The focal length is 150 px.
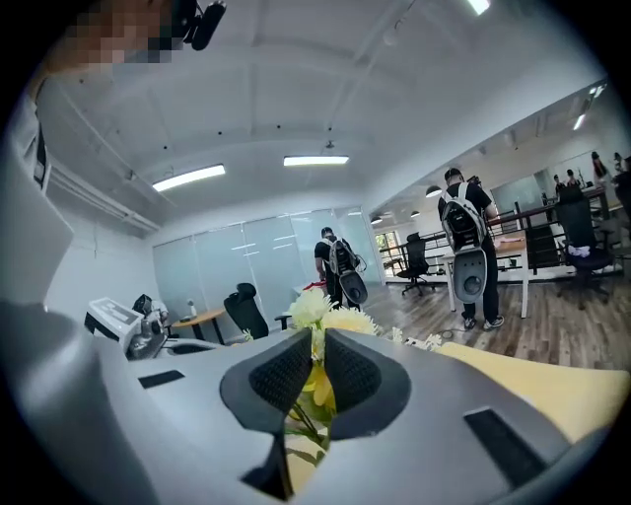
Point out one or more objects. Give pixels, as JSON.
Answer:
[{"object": "stems", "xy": [301, 416]}]

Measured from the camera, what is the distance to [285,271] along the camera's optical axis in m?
3.396

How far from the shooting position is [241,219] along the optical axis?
3.231m

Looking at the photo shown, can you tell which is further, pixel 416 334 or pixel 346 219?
pixel 346 219

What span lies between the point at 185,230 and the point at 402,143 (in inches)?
210.29

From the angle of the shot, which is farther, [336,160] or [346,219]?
[346,219]

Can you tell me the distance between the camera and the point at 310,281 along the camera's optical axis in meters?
3.532

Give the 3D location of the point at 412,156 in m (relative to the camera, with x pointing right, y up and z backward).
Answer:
(2.023, 2.128, -2.579)

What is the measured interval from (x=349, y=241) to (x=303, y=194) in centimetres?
176.1

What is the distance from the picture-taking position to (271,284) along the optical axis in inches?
128.69

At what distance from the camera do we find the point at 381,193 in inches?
146.62

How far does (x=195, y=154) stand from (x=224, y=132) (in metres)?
0.766

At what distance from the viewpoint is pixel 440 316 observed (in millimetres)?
1652

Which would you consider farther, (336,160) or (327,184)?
(327,184)

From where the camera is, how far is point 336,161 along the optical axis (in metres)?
2.634

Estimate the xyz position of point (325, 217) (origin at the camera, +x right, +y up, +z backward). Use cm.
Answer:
(18.3, 98.9, -390.3)

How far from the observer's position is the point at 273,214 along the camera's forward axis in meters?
3.476

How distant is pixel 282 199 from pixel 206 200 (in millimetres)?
1884
